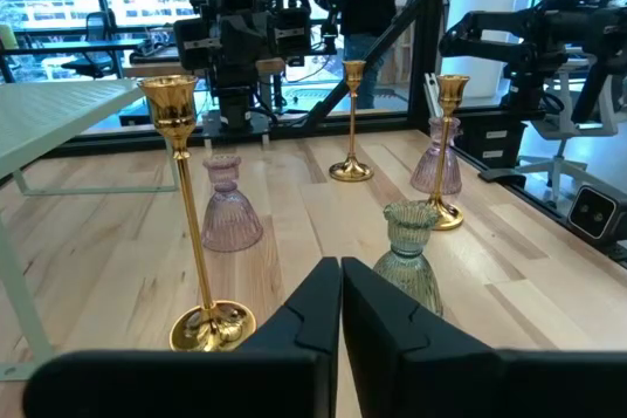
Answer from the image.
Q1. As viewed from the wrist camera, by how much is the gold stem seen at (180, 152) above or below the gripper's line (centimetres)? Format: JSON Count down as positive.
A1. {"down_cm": -0.9}

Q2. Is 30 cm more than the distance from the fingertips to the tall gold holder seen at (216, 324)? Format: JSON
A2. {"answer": true}

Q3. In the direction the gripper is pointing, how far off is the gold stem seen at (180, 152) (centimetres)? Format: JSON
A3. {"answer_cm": 13.4}

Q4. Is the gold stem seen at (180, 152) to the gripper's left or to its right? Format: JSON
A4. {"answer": "left"}

